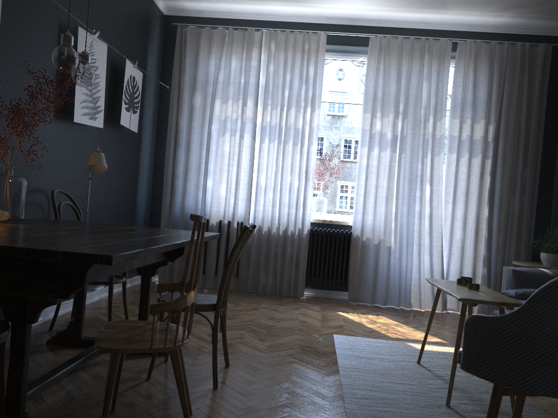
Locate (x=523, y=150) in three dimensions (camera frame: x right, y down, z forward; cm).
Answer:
(246, -66, 485)

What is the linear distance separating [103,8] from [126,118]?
896 millimetres

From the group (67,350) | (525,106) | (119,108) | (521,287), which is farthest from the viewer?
(525,106)

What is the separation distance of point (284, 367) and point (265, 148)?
2.82 metres

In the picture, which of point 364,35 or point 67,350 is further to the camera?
point 364,35

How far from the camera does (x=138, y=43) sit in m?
4.67

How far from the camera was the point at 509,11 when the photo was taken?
4684 millimetres

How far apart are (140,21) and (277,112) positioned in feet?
5.23

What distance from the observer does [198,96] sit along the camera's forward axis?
516 centimetres

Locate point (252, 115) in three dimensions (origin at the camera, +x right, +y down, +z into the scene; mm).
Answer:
(-286, -1077, 5118)

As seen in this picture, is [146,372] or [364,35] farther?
[364,35]

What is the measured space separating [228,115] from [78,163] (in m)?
1.89

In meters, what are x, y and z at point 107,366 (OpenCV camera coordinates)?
(-0.91, 0.79, 2.55)

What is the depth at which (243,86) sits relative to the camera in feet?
16.7

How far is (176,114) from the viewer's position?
5148mm

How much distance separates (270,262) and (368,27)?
272 centimetres

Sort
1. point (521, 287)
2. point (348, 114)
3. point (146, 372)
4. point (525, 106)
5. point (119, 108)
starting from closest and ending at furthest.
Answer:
point (146, 372) → point (521, 287) → point (119, 108) → point (525, 106) → point (348, 114)

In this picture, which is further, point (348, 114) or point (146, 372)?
point (348, 114)

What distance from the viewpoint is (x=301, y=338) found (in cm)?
344

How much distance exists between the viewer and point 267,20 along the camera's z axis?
525 centimetres

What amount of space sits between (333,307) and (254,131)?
1.98 metres

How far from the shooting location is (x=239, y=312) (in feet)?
13.6

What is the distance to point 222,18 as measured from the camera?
17.3 feet
